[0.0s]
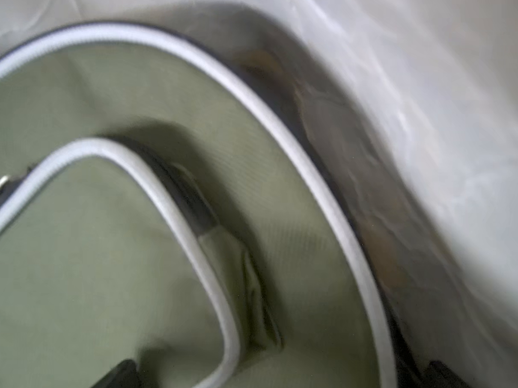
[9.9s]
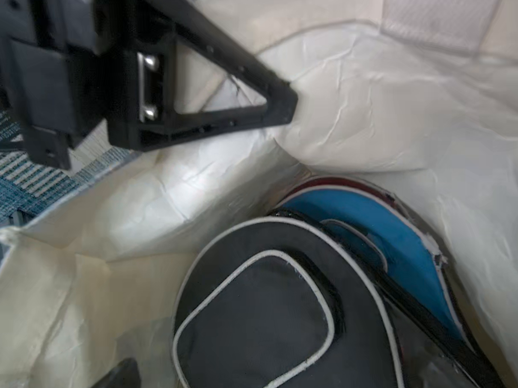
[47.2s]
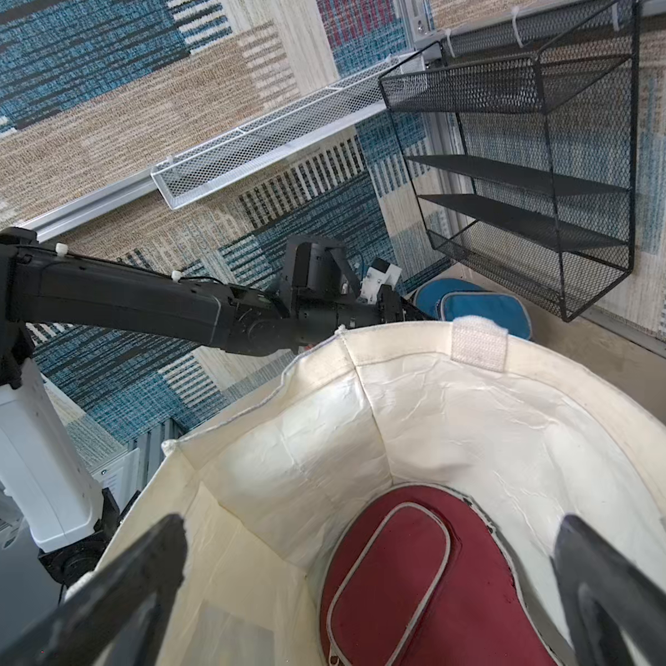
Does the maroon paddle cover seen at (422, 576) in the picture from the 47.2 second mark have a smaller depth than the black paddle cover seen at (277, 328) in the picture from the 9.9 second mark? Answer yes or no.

No

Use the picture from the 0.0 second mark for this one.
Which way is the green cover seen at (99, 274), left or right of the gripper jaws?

left

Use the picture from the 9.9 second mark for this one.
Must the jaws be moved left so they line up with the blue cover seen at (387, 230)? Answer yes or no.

No

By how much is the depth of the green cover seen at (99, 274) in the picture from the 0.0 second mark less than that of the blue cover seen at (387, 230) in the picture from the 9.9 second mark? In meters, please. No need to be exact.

0.14

